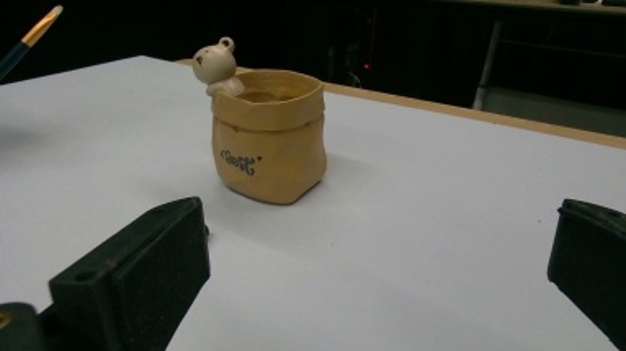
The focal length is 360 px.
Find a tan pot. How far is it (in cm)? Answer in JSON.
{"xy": [268, 147], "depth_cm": 22.9}
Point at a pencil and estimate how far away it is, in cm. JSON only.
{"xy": [35, 36], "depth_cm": 30.2}
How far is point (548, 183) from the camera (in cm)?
28.8
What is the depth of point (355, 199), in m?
0.264
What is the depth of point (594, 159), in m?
0.328
